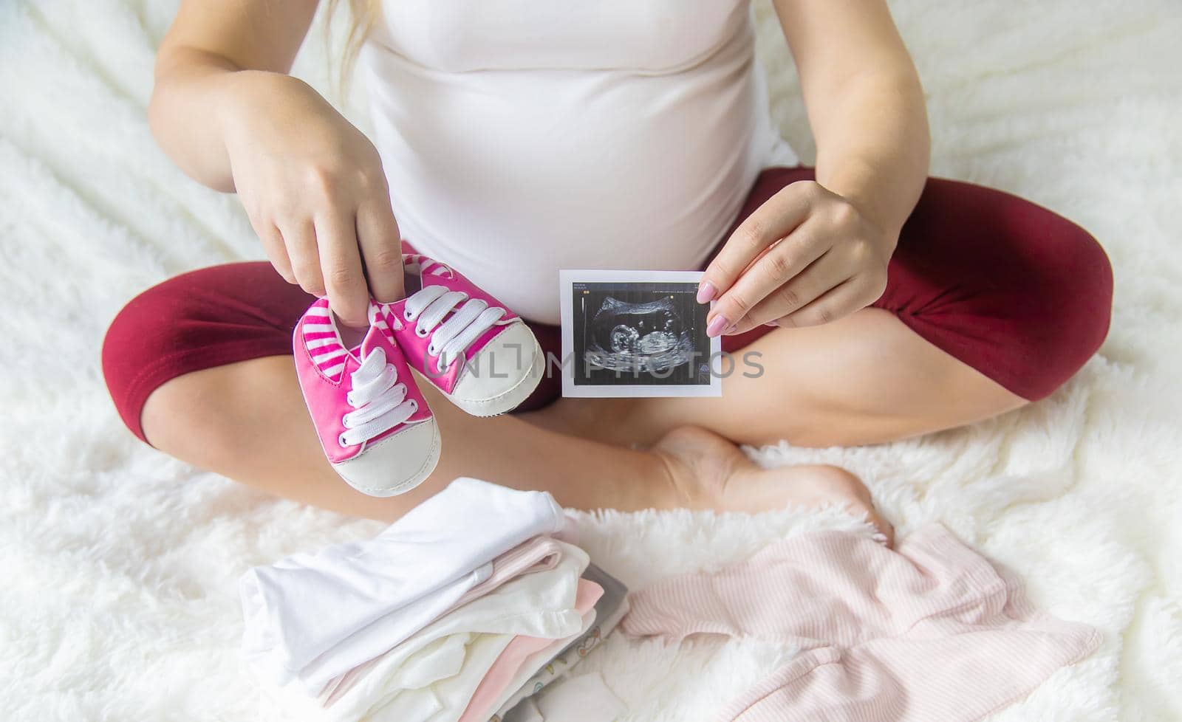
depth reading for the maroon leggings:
828 mm
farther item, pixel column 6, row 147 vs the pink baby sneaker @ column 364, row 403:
pixel column 6, row 147
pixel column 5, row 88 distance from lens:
1048 mm
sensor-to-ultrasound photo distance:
688 mm
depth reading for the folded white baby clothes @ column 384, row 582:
723 mm
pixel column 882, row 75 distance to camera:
797 mm
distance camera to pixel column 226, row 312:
816 mm
